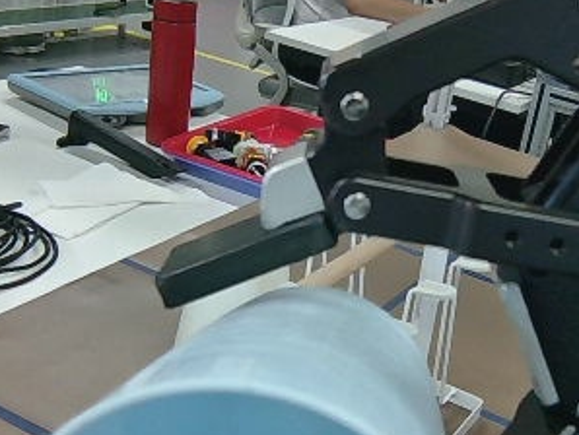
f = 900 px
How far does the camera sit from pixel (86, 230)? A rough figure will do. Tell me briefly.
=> The scene depth at pixel (86, 230) is 44 inches.
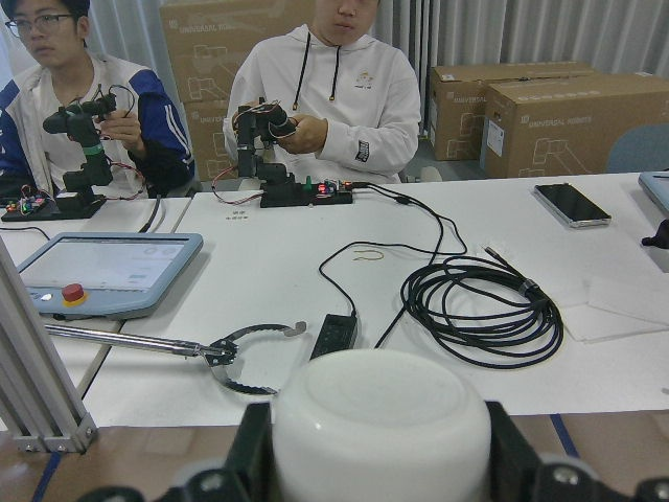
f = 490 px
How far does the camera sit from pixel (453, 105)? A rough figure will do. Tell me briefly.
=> The scene depth at pixel (453, 105) is 110 inches.
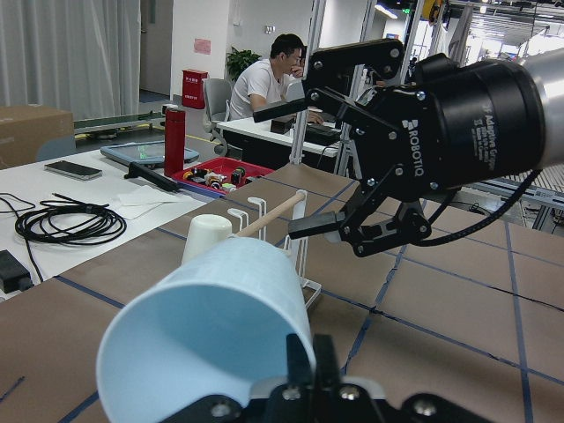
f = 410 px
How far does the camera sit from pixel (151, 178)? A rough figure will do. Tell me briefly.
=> The scene depth at pixel (151, 178) is 50 inches.
